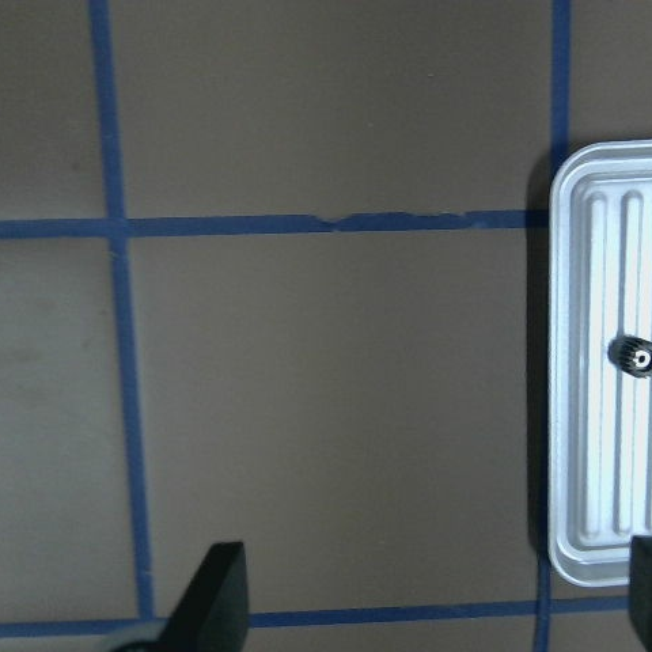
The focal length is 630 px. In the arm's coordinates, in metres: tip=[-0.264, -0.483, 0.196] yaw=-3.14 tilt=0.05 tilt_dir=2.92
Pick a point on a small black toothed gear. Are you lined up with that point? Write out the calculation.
Small black toothed gear: at (639, 356)
Where the gripper would land: (391, 382)
Error right in the picture ≈ 0.141 m
Error up in the picture ≈ 0.014 m
Picture right, in the arm's axes = (cos(yaw), sin(yaw)) = (cos(-3.14), sin(-3.14)) = (-1.000, -0.002)
Picture up, in the arm's axes = (-sin(yaw), cos(yaw)) = (0.002, -1.000)
Move = error right × picture right + error up × picture up = 0.141 × (-1.000, -0.002) + 0.014 × (0.002, -1.000) = (-0.141, -0.014) m
Goal = tip + move = (-0.264, -0.483) + (-0.141, -0.014) = (-0.405, -0.497) m
Length of the move = √((-0.141)² + (-0.014)²) = 0.142 m
Lined up (within 0.02 m)? 0.142 ≥ 0.02, so no
